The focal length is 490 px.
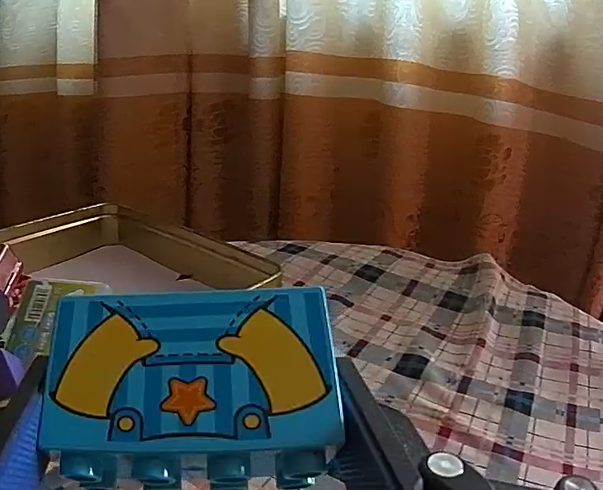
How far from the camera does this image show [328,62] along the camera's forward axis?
2.305ft

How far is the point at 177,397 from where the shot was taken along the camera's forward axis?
0.311 feet

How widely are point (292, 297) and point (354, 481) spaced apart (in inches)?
1.72

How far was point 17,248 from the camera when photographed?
13.55 inches

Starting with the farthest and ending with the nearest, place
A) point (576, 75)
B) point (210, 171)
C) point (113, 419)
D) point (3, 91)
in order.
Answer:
point (3, 91)
point (210, 171)
point (576, 75)
point (113, 419)

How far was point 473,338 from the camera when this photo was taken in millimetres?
358

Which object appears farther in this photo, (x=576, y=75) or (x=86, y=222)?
(x=576, y=75)

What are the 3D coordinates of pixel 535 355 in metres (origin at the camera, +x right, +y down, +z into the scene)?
(0.181, 0.081, 0.338)

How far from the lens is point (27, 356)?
0.694 ft

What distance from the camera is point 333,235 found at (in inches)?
31.50

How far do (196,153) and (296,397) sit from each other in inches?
30.18

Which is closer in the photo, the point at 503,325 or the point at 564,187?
the point at 503,325

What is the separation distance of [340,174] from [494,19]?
13.24 inches

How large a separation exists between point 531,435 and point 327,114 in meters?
0.566

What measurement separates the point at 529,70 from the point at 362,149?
0.933ft

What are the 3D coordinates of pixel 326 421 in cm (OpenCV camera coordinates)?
(0.6, 3.5, 9.6)

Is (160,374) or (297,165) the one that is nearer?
(160,374)

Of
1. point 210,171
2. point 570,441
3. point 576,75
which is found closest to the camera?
point 570,441

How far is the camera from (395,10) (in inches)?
24.98

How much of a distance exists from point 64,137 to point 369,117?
23.81 inches

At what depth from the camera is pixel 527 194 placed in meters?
0.684

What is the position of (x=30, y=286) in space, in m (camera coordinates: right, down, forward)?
(-0.146, 0.024, 0.238)

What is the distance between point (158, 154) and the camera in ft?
2.603
